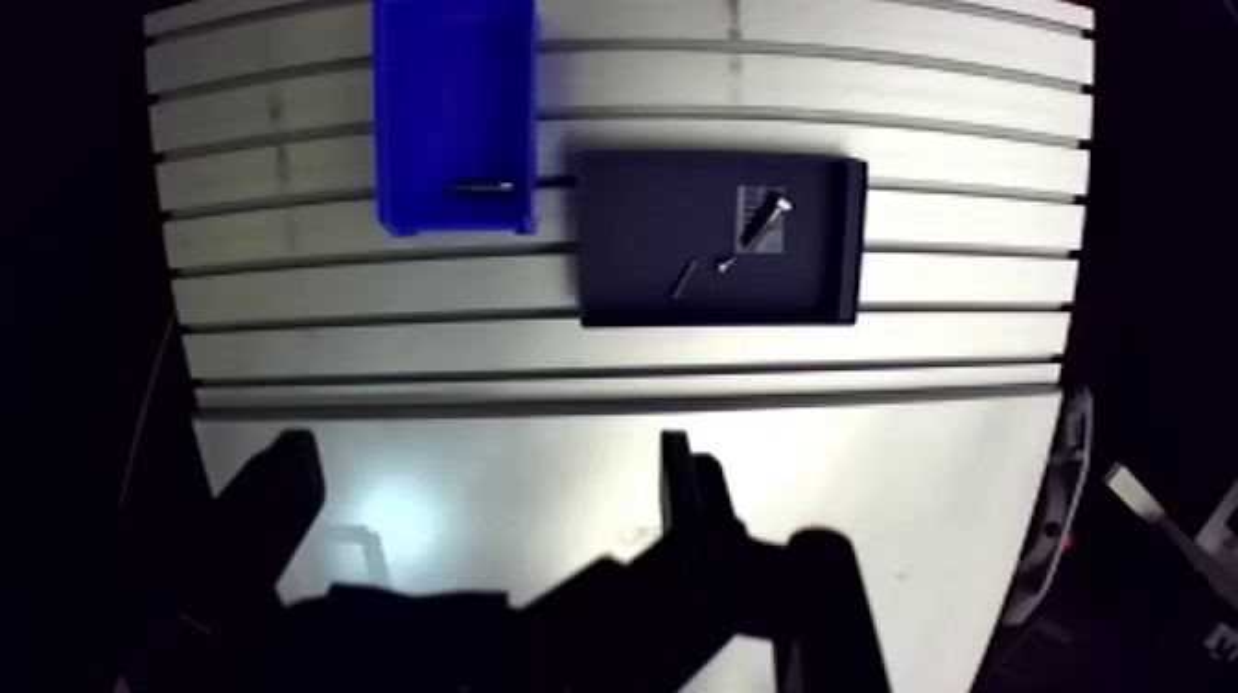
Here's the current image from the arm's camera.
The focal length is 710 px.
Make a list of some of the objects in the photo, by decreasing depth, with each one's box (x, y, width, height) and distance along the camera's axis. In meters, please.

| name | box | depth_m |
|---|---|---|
| black tray | [573, 151, 295, 175] | 0.511 |
| blue plastic bin | [372, 0, 164, 236] | 0.470 |

